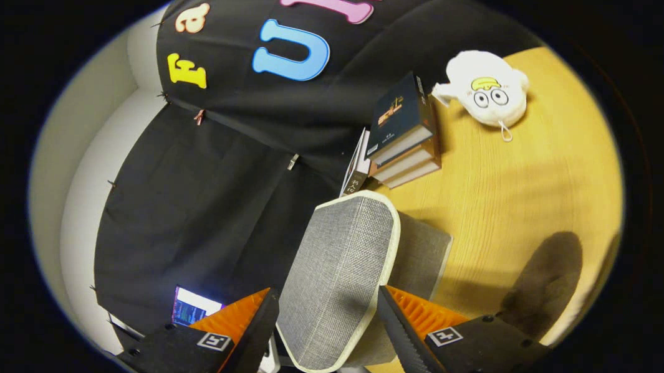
- I want to know how far the surface at (429, 279) is from the camera. A rough figure will do.
- 24 cm
- Please report the distance between the lens and the surface at (189, 113). A rough figure will do.
- 109 cm
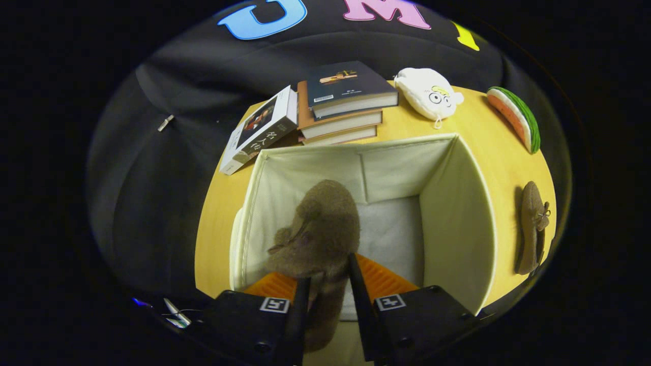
- I want to know how far the surface at (395, 217) is from the camera. A rough figure will do.
- 25 cm
- Please report the distance between the lens and the surface at (193, 155). A rough figure will do.
- 60 cm
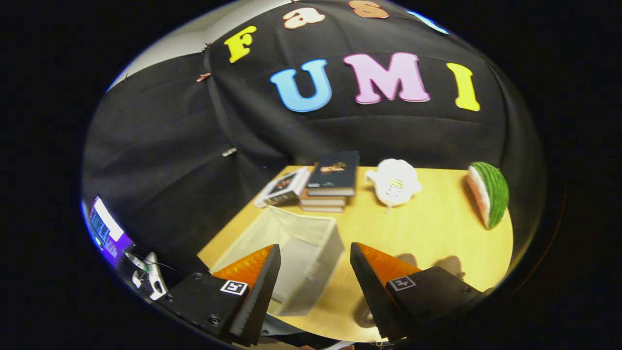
- I want to know how far the white plush toy located at (394, 182) is from the camera. A rough figure will do.
- 46 cm
- Please report the distance between the lens and the translucent white storage box located at (311, 243). A rough figure will do.
- 43 cm
